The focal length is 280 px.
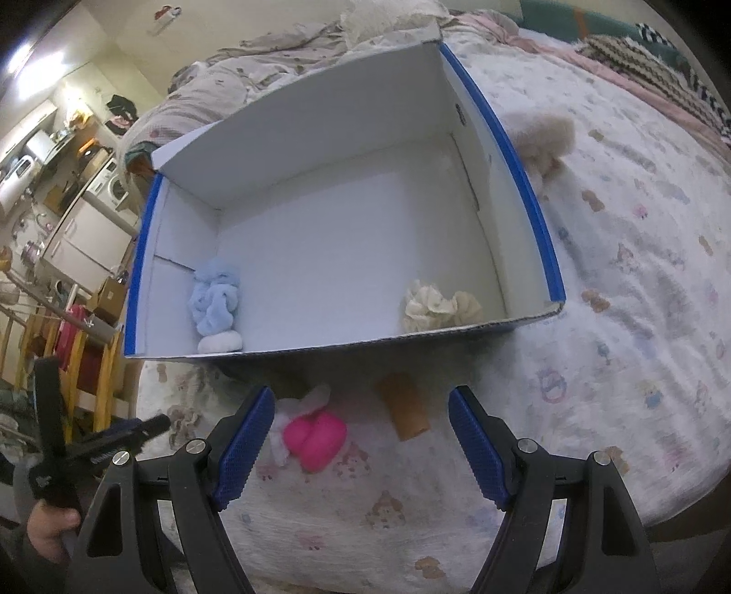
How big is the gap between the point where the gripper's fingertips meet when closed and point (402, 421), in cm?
9.1

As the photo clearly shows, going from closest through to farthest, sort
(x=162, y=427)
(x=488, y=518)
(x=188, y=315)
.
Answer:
(x=488, y=518) < (x=162, y=427) < (x=188, y=315)

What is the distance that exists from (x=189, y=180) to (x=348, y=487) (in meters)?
0.376

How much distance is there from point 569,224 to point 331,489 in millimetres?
324

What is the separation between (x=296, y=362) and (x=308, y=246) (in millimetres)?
120

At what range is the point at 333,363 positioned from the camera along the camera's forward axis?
0.243 meters

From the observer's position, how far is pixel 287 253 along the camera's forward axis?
0.954ft

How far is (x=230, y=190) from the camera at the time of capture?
0.312m

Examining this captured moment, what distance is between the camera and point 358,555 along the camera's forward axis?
163 millimetres

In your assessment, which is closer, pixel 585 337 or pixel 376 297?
pixel 585 337

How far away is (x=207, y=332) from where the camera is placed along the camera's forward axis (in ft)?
0.877

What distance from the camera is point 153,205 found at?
0.775ft

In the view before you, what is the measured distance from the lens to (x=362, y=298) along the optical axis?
0.253m

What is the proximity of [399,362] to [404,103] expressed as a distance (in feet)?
0.799

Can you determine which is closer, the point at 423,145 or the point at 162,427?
the point at 162,427

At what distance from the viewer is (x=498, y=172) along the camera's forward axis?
143 mm

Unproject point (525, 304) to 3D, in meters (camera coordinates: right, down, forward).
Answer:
(0.101, -0.008, 0.154)

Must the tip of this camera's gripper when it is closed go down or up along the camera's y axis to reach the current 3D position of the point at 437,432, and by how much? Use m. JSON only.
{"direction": "down", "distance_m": 0.049}

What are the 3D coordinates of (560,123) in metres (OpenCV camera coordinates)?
(0.195, -0.192, 0.176)

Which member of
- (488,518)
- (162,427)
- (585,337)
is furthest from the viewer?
(162,427)

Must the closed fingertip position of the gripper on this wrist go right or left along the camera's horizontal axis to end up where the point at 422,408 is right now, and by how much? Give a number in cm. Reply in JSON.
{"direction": "right", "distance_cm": 4.3}

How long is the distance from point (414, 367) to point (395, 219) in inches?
5.46

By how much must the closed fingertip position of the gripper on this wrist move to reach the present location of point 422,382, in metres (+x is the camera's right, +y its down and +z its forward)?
(0.045, 0.014, 0.082)

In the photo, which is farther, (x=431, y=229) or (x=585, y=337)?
(x=431, y=229)

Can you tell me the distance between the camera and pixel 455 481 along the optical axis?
0.168 m

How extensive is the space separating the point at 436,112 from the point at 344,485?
0.351 metres

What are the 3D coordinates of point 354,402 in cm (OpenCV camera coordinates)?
(-0.8, 7.0, 22.3)
